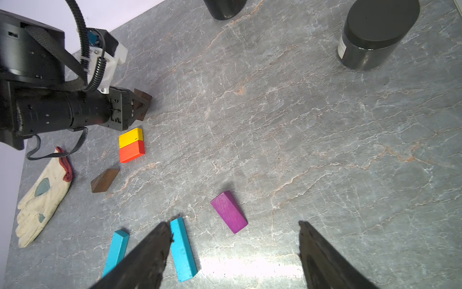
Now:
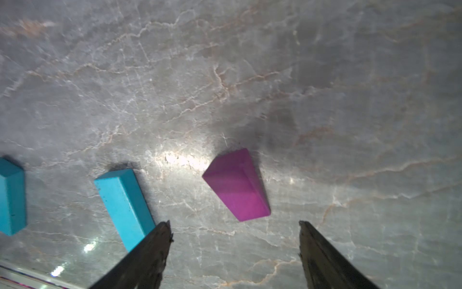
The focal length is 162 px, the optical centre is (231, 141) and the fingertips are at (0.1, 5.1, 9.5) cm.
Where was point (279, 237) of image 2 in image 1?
[256, 239]
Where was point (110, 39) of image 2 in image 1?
[178, 162]
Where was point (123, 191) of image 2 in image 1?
[180, 234]
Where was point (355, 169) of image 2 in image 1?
[274, 187]
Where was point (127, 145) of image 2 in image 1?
[180, 204]
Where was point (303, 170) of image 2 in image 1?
[254, 194]
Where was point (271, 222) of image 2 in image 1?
[250, 230]
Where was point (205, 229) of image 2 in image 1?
[218, 247]
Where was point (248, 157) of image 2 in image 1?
[229, 193]
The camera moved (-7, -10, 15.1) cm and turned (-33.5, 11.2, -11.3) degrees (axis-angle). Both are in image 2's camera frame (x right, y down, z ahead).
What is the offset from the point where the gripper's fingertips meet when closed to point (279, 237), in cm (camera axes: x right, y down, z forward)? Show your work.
Match in image 1: (256, 239)
Lens distortion: small
Without the rotation = (256, 239) rotated by (33.5, -11.2, 11.3) degrees = (214, 134)
Disparity in y = 134 - 237 = -103 px
Pixels from centre = 134 - 141 = -7 px
Depth = (focal length · move down - pixels from centre · move ahead) / disparity = (162 · (-10) - (-7) · 15.1) / (-103) = (-1620 - (-105.7)) / (-103) = -1514.3 / (-103) = 14.7 cm
Right of the camera ≈ 4.4 cm
Down from the camera ≈ 8.1 cm
From the fingertips = (right, down, depth) - fingertips = (4.4, 8.1, 14.7) - (0.1, 5.1, 9.5) = (4.3, 3.0, 5.2) cm
Would the fingertips close on that exact spot? no
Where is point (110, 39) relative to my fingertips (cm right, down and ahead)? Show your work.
Match in image 1: (178, 162)
Lens distortion: small, but non-square pixels can throw off triangulation
Depth by eye ≈ 11.7 cm
Right of the camera ≈ -8.7 cm
Down from the camera ≈ -6.9 cm
From the fingertips = (right, down, depth) - fingertips = (-8.7, -6.9, 11.7) - (0.1, 5.1, 9.5) = (-8.8, -12.0, 2.2) cm
Would the fingertips close on that exact spot? no
